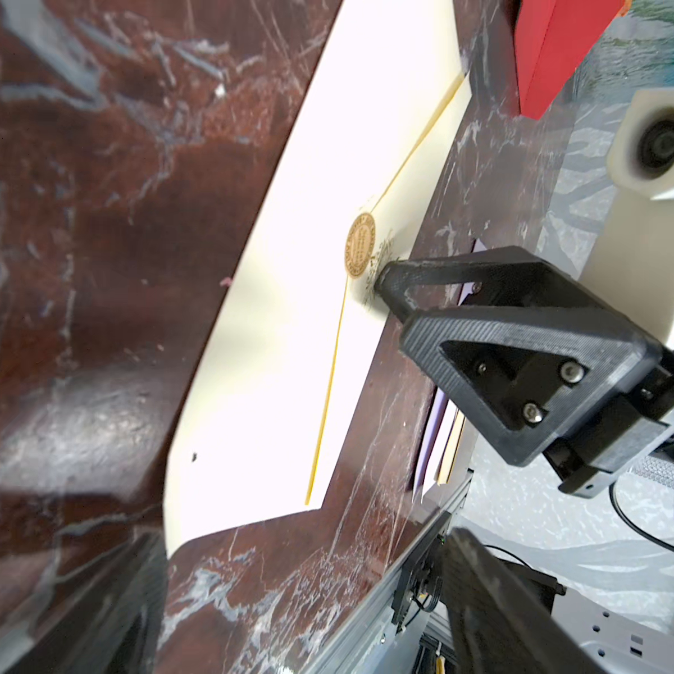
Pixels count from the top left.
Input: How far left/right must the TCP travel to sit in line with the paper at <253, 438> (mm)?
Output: Probably 18 mm to the left.
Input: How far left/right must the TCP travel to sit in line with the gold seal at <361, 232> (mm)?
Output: Probably 23 mm to the right.
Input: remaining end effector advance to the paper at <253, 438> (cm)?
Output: Something like 3.9 cm.
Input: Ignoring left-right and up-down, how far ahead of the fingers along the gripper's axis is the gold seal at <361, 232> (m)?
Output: 0.094 m forward.
